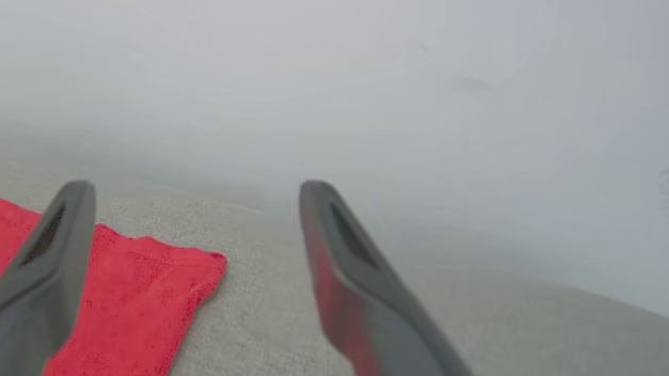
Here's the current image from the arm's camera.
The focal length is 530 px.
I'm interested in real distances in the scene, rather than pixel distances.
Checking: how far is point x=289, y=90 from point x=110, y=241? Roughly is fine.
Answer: 26 centimeters
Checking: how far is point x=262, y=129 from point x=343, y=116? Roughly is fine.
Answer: 9 centimeters
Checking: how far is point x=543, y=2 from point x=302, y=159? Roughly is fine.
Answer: 27 centimeters
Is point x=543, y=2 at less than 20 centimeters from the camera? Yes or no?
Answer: no
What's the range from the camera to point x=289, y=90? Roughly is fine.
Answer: 55 centimeters
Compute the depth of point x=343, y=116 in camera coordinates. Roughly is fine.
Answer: 56 centimeters
